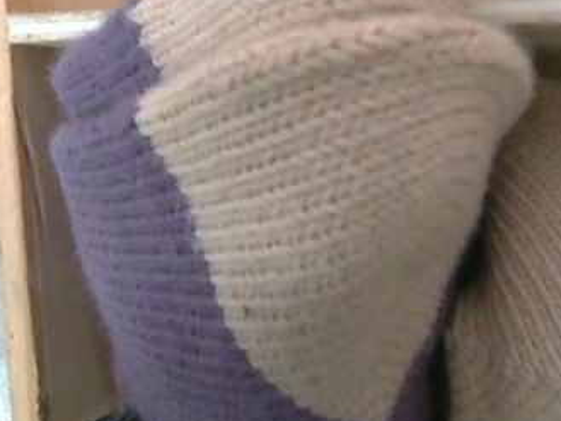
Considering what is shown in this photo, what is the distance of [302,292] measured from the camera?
0.204 feet

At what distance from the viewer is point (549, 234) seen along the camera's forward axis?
66 mm

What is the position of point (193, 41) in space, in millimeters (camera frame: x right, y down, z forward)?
(-8, -16, 63)

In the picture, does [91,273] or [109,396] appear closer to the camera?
[91,273]

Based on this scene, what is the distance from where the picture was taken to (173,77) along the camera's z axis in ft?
0.210

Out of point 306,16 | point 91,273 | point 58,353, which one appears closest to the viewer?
point 306,16

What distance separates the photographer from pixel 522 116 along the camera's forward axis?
7.3 cm

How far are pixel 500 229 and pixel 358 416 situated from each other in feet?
0.081

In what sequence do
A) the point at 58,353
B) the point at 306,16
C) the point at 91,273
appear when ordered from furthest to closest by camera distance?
1. the point at 58,353
2. the point at 91,273
3. the point at 306,16

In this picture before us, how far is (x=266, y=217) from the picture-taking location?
61 mm

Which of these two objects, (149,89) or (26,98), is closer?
(149,89)

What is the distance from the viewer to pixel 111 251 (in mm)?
74

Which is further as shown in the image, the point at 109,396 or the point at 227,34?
the point at 109,396

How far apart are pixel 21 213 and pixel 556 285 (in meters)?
0.071

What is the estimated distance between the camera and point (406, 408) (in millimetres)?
70

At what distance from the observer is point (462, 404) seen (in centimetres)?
7.1

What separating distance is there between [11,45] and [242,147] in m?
0.050

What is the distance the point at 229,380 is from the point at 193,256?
1.3cm

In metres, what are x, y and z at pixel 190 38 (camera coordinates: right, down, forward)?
(-0.008, -0.016, 0.063)

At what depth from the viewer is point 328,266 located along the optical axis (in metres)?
0.061

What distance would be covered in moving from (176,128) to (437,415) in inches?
1.67

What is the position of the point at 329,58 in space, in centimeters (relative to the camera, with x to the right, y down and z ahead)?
(0.4, -1.3, 5.6)

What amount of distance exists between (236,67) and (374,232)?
1.9cm
